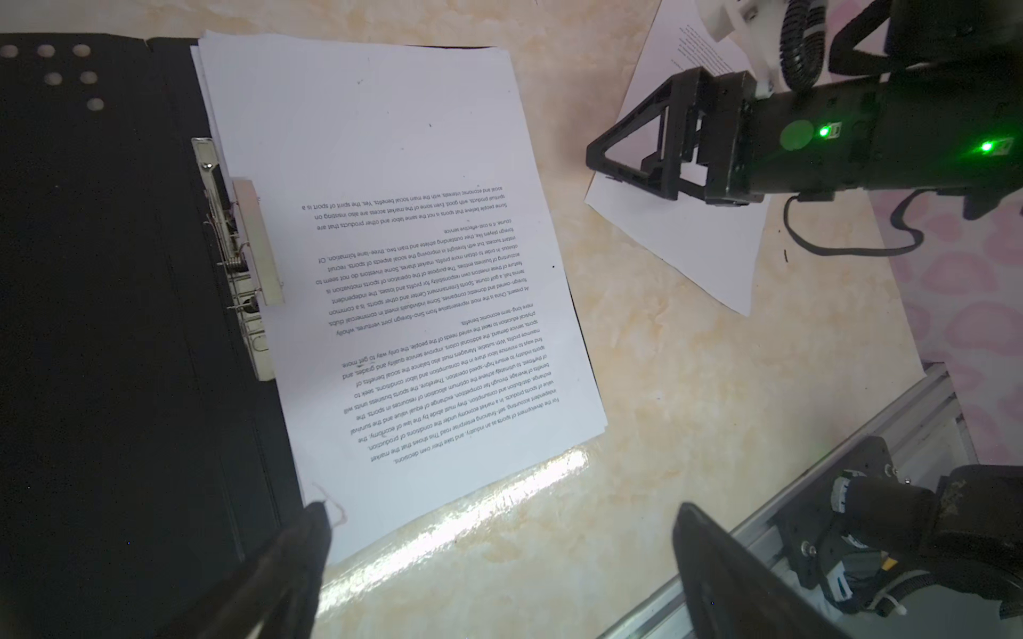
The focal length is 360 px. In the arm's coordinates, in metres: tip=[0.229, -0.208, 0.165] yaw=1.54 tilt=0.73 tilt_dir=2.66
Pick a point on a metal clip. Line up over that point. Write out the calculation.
Metal clip: pixel (249, 260)
Going straight down, the gripper lands at: (411, 444)
Error right in the picture ≈ -0.098 m
Error up in the picture ≈ 0.104 m
Picture right, in the arm's axes = (cos(yaw), sin(yaw)) = (cos(1.54), sin(1.54)) = (0.031, 1.000)
Picture up, in the arm's axes = (-sin(yaw), cos(yaw)) = (-1.000, 0.031)
Move = error right × picture right + error up × picture up = -0.098 × (0.031, 1.000) + 0.104 × (-1.000, 0.031) = (-0.107, -0.095) m
New position = tip + move = (0.229, -0.208) + (-0.107, -0.095) = (0.122, -0.303) m
Length of the move = √((-0.107)² + (-0.095)²) = 0.143 m
Already lined up (within 0.02 m)? 0.143 ≥ 0.02, so no
